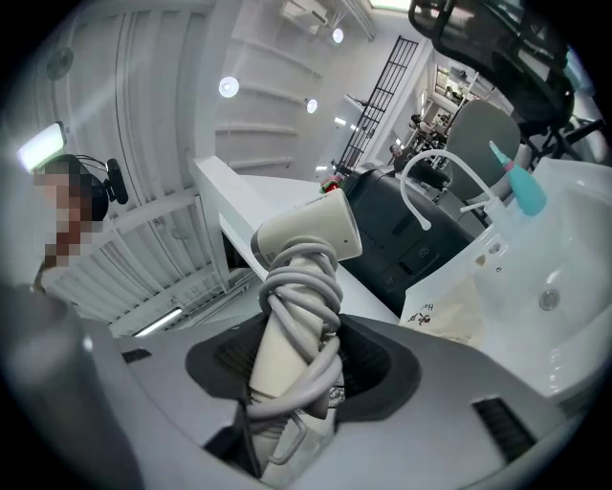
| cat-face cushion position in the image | Not visible |
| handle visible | True |
